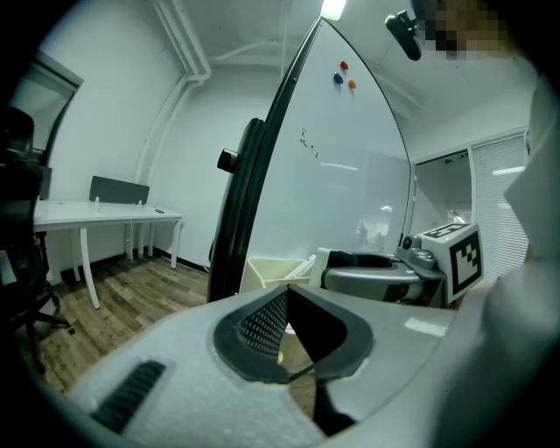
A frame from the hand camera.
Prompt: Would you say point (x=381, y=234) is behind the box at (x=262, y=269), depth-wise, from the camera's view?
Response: Yes

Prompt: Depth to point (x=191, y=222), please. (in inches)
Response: ~60.2 inches

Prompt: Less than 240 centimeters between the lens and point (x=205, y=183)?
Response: Yes

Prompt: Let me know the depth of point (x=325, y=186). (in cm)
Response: ~22.2 centimeters

